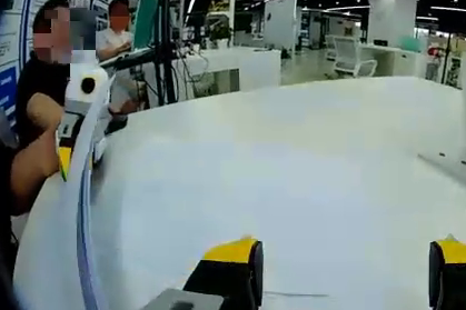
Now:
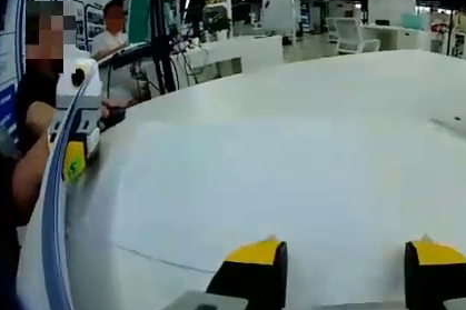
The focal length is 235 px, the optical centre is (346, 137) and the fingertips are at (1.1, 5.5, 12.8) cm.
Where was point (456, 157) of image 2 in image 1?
[436, 192]
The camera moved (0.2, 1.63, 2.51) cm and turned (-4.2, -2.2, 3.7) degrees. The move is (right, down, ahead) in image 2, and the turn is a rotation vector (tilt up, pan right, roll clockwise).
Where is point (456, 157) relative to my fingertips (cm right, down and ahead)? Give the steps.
Match in image 1: (436, 192)
Lens distortion: too large to triangulate
Estimated depth ≈ 20.3 cm
Right of the camera ≈ 10.4 cm
Down from the camera ≈ 1.8 cm
From the fingertips = (right, down, depth) - fingertips = (10.4, 1.8, 20.3) - (1.1, 5.5, 12.8) = (9.3, -3.7, 7.5) cm
If I closed now, would that point be between the fingertips? no
